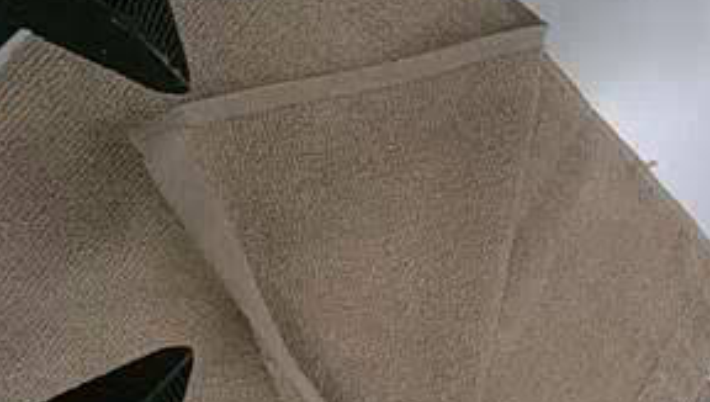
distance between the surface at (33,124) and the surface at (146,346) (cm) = 9.6
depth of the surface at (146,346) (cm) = 22.6
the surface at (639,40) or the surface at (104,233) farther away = surface at (639,40)
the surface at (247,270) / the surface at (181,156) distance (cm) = 5.3
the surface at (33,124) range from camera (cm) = 20.8
